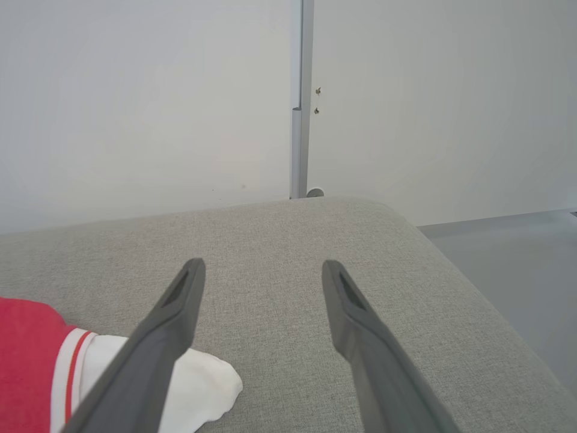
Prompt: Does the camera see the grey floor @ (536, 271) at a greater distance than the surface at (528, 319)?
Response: yep

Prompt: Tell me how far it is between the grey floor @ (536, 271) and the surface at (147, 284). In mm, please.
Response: 1033 millimeters or so.

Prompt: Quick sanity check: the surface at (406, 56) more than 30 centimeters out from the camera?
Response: yep

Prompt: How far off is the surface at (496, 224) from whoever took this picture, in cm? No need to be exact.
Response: It's roughly 107 centimeters from the lens.

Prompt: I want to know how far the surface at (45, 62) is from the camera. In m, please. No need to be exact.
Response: The surface at (45, 62) sits about 0.43 meters away.

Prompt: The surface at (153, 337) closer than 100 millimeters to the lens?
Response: yep

